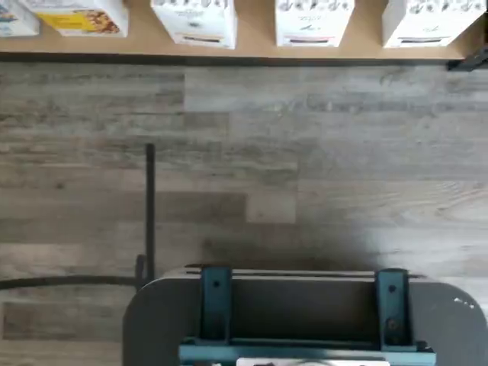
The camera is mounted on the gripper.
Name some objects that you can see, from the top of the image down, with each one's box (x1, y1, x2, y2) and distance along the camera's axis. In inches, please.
yellow and white box: [151, 0, 237, 49]; 31.0 in
white cardboard box: [383, 0, 486, 48]; 29.8 in
yellow and white box: [275, 0, 355, 47]; 30.3 in

